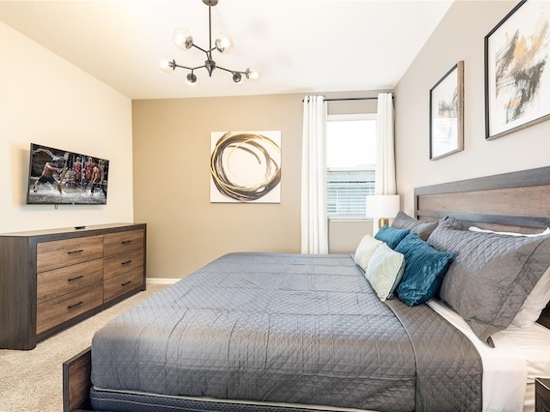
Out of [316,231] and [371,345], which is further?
[316,231]

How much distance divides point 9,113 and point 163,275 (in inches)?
97.0

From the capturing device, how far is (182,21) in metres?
2.20

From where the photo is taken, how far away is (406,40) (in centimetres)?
236

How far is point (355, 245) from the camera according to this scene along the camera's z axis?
3.49 m

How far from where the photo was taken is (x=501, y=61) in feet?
4.49

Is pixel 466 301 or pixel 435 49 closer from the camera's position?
pixel 466 301

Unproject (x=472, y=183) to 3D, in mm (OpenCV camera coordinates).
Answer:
(1289, -148, 1596)

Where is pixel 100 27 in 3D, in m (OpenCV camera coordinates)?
(-1.53, -1.57, 2.31)

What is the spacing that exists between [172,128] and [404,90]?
3161 mm

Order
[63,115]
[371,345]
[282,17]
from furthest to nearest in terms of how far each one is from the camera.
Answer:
1. [63,115]
2. [282,17]
3. [371,345]

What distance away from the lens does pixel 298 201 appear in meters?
3.56

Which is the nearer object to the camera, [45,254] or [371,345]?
[371,345]

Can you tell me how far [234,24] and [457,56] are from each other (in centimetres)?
180

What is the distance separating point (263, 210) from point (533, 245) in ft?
9.60

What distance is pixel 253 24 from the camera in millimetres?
2189

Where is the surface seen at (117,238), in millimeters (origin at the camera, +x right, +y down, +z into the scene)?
(-1862, 386, 3118)

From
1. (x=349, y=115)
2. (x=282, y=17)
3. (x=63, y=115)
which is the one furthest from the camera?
(x=349, y=115)

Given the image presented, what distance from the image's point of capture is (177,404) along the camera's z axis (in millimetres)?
1048

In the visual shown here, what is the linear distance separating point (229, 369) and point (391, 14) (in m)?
2.69

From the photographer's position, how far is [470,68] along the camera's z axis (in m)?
1.68

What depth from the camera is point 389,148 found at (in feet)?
10.7

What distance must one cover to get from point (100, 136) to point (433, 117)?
382 cm
